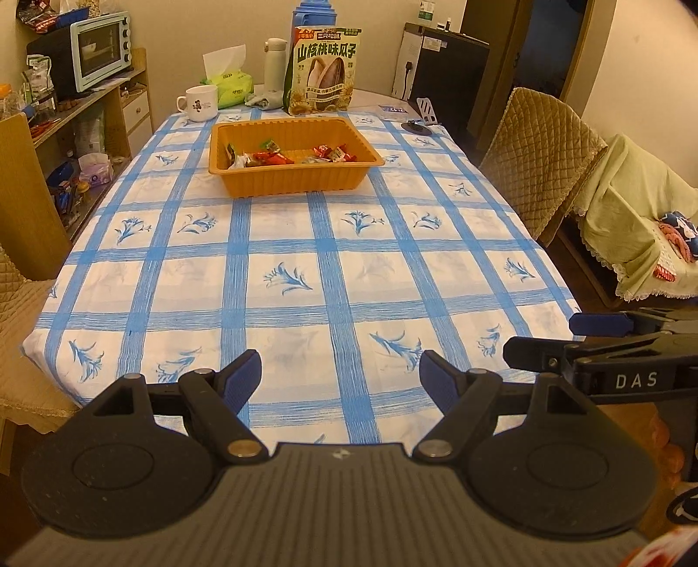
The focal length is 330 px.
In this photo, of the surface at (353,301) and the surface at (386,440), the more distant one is the surface at (353,301).
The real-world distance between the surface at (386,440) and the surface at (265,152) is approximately 553 millimetres.
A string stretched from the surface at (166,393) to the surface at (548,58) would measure 4898 millimetres.
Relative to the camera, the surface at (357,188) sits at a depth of 554 millimetres.
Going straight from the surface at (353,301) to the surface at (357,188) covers 251 millimetres.
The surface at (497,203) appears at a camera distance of 603 millimetres.
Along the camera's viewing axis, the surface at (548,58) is 2886 millimetres out.
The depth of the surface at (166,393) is 84 millimetres.
